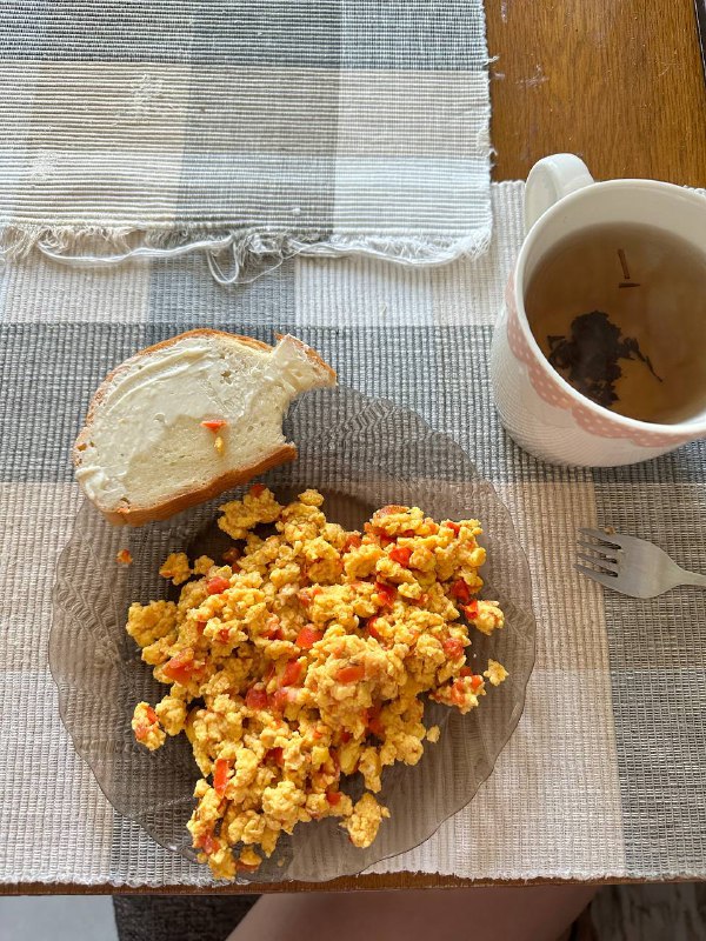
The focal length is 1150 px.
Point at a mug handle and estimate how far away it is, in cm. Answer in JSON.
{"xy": [553, 184], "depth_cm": 43.1}
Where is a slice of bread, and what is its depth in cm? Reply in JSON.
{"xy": [172, 409], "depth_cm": 45.2}
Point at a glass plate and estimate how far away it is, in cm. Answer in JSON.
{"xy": [364, 479], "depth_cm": 46.5}
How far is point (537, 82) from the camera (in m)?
0.526
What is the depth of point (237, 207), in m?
0.515
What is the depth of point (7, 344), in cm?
49.8
